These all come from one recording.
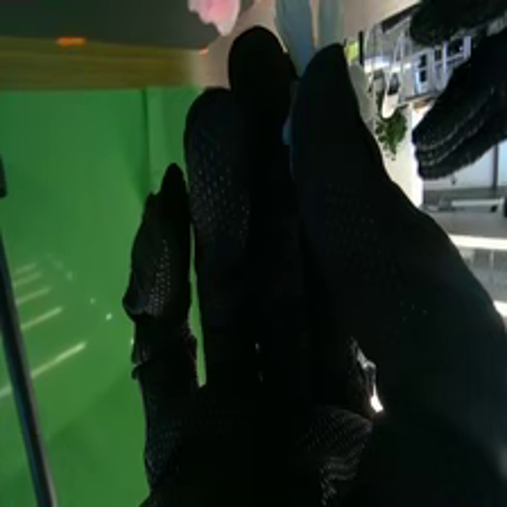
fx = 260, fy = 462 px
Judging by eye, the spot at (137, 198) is 45.5 inches from the camera.
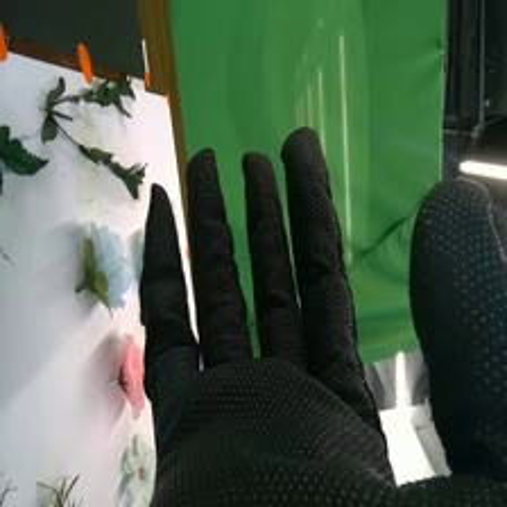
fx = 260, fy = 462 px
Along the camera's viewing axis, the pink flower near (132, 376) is 9.8 inches out.
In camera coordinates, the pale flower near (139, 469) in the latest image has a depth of 10.7 inches.
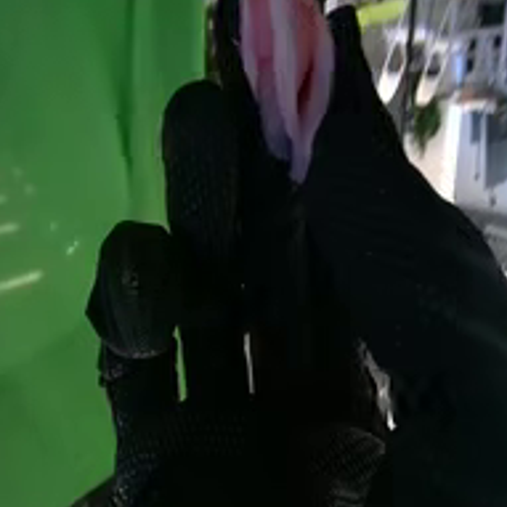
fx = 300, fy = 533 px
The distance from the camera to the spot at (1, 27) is 30.7 inches.
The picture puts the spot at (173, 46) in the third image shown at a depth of 47.3 inches.
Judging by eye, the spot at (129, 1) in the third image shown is 40.9 inches from the camera.
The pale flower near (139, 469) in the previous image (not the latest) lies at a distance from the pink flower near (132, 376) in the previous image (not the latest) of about 2.7 inches.
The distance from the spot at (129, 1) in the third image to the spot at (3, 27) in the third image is 15.0 inches.
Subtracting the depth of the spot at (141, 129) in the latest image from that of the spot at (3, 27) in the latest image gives -14.0 inches.
